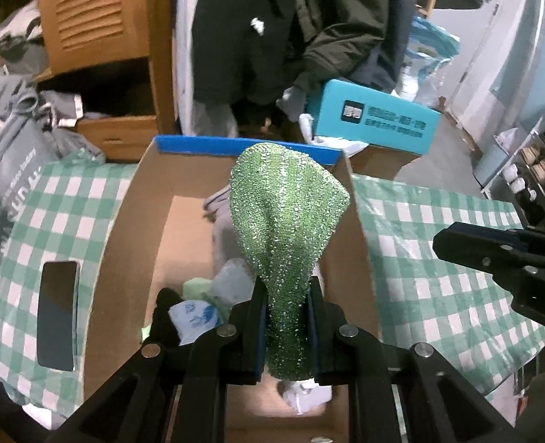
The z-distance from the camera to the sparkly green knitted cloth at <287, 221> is 10 centimetres.
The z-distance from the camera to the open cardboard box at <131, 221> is 23 centimetres.
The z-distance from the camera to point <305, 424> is 21 centimetres.
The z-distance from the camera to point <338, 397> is 20 centimetres.
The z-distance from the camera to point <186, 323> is 20 centimetres.
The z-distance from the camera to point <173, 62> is 55 centimetres.
